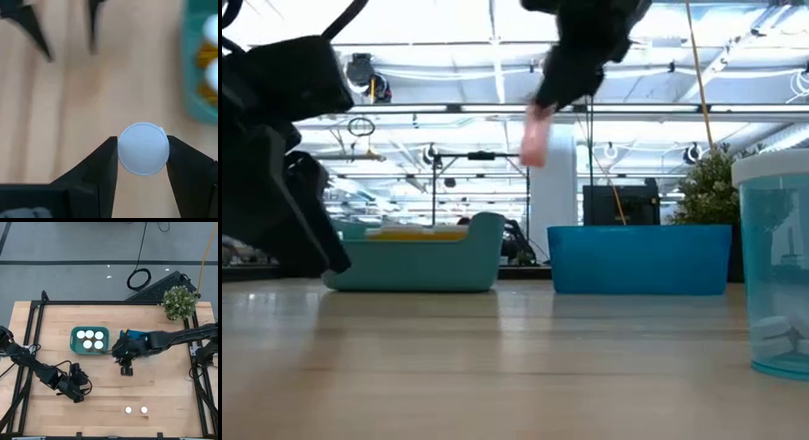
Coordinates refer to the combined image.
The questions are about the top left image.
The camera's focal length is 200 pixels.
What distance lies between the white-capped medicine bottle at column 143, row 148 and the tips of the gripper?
1.4cm.
